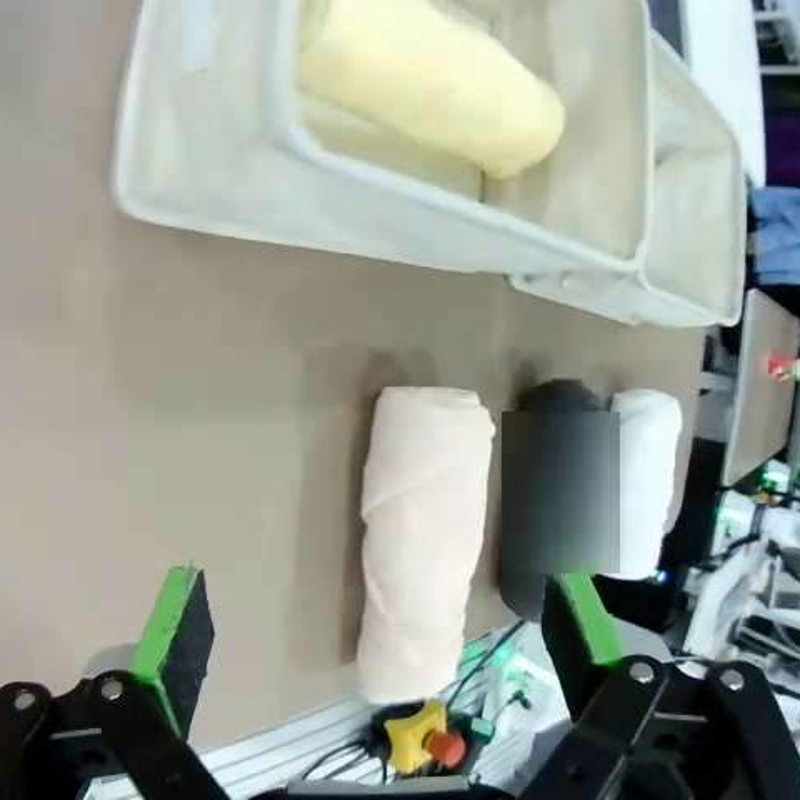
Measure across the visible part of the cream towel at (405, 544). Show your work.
Actual span ≈ 7.6 cm
Endpoints: (365, 540), (479, 552)
Span in the image = √((479 − 365)² + (552 − 540)²) = 115 px
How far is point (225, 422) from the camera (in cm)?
32.5
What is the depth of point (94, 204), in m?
0.256
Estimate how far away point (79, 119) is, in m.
0.241
